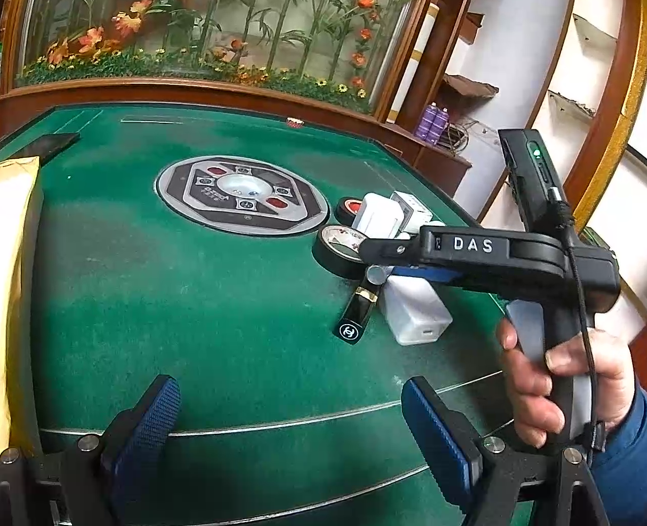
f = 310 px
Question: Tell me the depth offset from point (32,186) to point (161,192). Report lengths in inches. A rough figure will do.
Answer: Approx. 5 inches.

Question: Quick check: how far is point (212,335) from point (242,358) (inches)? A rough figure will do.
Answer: Approx. 1 inch.

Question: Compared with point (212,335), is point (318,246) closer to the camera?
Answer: Nope.

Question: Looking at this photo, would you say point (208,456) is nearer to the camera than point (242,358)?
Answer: Yep.

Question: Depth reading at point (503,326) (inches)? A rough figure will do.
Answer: Approx. 7 inches.

